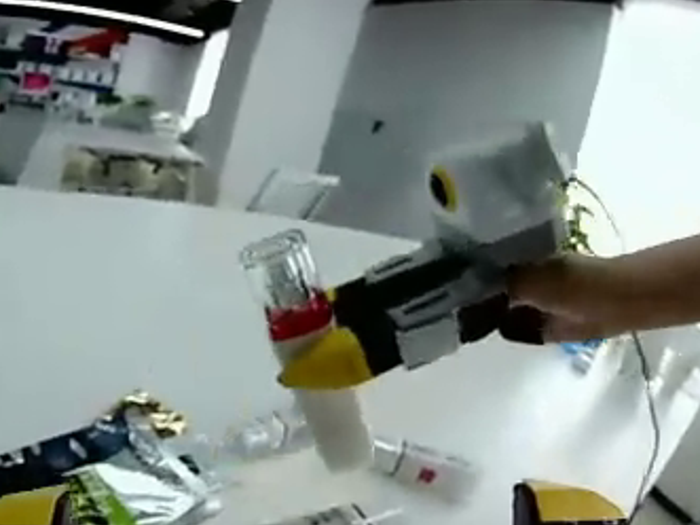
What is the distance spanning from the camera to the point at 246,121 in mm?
2721

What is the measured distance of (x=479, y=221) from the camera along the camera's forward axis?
228mm

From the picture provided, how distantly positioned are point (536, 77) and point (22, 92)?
15.807 ft

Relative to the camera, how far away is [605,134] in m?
2.225

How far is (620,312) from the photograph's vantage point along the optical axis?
233mm

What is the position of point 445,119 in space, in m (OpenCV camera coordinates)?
(0.693, -1.009, 3.025)

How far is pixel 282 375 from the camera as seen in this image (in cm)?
23.6

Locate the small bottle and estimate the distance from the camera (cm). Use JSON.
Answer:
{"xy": [426, 464], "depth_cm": 37.0}

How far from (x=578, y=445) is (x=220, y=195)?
266.6cm

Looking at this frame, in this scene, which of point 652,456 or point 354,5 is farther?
point 354,5

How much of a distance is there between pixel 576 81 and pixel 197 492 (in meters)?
2.856

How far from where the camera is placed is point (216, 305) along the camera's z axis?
0.603m

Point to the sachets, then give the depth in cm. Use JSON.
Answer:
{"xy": [102, 479], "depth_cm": 25.2}

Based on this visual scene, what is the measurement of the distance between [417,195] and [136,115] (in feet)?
9.040

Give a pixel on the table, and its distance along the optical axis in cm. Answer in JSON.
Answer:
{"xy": [49, 310], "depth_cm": 43.7}

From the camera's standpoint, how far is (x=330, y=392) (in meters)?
0.248

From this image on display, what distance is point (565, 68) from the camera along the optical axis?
237.7 cm

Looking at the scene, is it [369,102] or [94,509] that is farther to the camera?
[369,102]

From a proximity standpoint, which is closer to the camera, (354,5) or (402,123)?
(354,5)

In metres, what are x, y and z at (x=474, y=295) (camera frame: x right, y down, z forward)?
(0.067, 0.016, 0.232)
